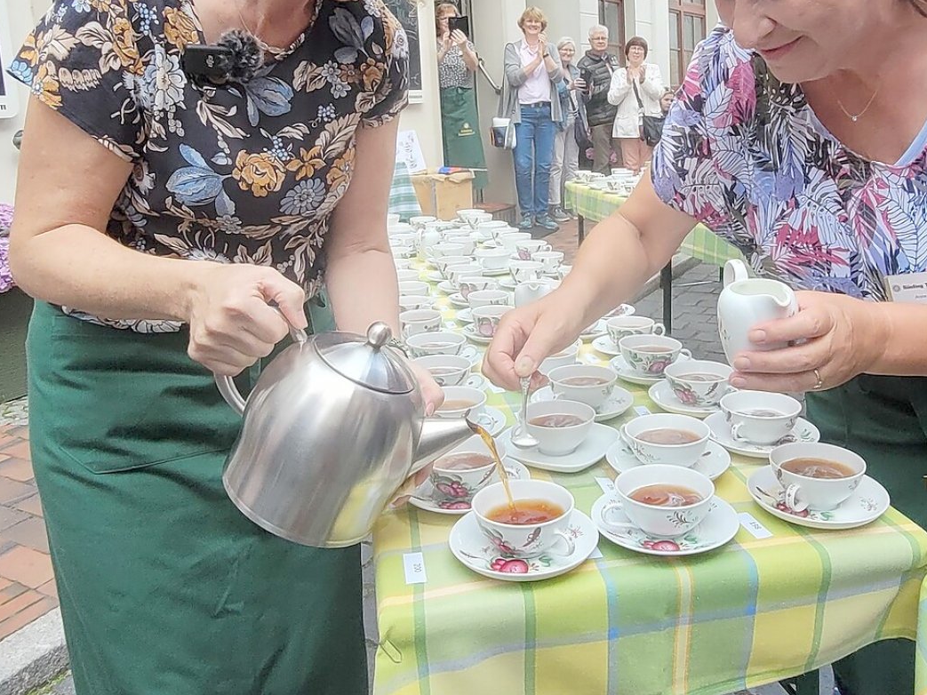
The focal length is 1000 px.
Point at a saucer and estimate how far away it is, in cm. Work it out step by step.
Location: (660, 546)
Endpoints: (596, 527), (735, 534)
Apparent size = √((735 - 596)² + (534 - 527)²) = 139 px
Physical size ≈ 14.3 cm
Distance from the camera = focal length · physical size / apparent size = 1000 · 14.3 / 139 = 102.9 cm
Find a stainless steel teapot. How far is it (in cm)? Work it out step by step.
Location: (331, 437)
Endpoints: (247, 515), (408, 363)
Apparent size = √((408 - 247)² + (515 - 363)²) = 221 px
Physical size ≈ 21.4 cm
Distance from the camera = focal length · physical size / apparent size = 1000 · 21.4 / 221 = 96.8 cm
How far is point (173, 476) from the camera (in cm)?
114.8
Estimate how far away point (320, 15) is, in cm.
120.2
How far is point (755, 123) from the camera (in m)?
1.230
